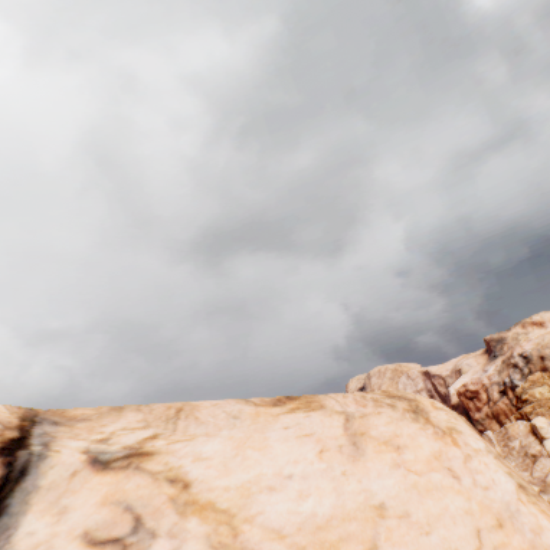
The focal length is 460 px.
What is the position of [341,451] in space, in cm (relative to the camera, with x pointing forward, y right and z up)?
(654, 102, -259)

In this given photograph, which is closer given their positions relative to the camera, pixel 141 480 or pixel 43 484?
pixel 43 484

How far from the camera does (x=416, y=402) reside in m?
8.40

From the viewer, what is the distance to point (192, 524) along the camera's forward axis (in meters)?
5.05

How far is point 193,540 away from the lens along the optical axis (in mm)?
4888

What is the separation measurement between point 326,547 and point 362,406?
10.6 ft

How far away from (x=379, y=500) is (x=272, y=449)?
1.57 m

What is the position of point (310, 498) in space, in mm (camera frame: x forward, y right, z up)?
(5525, 470, -2748)

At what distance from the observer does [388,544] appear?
16.4ft

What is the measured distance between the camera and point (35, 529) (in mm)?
4924

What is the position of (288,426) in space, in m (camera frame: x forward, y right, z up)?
(6.93, 0.26, -2.33)

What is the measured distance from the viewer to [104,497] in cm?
528

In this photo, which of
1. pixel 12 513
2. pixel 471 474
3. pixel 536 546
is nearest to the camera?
pixel 12 513

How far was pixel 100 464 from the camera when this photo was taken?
5.60m

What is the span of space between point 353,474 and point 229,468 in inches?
65.2

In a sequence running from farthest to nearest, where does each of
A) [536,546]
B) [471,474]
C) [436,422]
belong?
[436,422]
[471,474]
[536,546]

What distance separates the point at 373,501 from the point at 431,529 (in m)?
0.75

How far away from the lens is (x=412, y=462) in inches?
257

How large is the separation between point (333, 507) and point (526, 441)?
4543 cm

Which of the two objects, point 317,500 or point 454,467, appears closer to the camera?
point 317,500

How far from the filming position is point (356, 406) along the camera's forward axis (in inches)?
311

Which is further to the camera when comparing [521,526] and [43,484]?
[521,526]

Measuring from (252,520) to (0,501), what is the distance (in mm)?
2455
